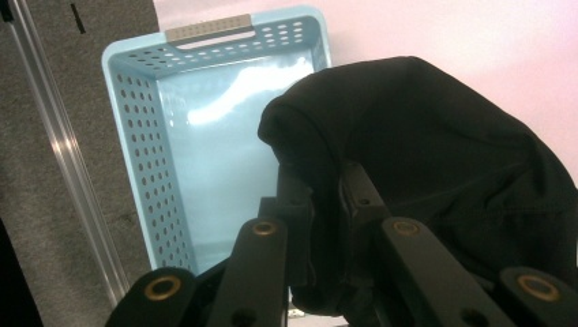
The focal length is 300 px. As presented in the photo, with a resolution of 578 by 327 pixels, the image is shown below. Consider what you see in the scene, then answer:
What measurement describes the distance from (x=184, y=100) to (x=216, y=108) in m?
0.039

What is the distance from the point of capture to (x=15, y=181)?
41.18 inches

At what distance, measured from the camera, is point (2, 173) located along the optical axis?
41.03 inches

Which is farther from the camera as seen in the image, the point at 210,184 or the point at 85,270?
the point at 85,270

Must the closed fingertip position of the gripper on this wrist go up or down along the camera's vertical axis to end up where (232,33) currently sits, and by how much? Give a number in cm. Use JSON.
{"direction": "up", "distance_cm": 12.7}

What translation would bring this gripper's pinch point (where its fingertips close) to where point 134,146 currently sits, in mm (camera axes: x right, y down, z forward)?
(-162, -24, 177)

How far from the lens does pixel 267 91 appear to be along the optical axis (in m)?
0.350

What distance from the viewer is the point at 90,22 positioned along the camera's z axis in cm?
97.5

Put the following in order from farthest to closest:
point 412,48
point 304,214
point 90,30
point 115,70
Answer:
point 90,30 > point 412,48 > point 115,70 > point 304,214

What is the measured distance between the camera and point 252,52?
33.1cm

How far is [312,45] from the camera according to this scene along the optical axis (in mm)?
324

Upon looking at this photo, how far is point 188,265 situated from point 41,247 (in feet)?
3.576

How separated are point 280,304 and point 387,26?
363 mm

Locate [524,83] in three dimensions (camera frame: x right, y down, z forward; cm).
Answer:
(27.9, -9.5, 34.8)

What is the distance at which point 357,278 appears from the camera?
0.079 m

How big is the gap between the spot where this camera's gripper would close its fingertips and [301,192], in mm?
27

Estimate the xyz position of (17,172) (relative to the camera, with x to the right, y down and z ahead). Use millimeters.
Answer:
(-965, 31, 1041)

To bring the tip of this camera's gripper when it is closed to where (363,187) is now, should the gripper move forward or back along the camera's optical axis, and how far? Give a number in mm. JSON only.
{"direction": "back", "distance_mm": 25}

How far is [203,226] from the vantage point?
37.3cm

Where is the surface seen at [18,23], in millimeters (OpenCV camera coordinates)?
(-889, -460, 967)

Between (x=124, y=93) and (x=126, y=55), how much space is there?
3.6 centimetres

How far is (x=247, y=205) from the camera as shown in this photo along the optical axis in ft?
1.209

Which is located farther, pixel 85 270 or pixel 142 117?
pixel 85 270

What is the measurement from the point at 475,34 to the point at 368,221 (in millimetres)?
367

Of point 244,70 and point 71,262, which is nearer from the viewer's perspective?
point 244,70

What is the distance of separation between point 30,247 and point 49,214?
153 mm

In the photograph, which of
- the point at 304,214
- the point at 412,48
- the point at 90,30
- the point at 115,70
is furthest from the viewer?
the point at 90,30
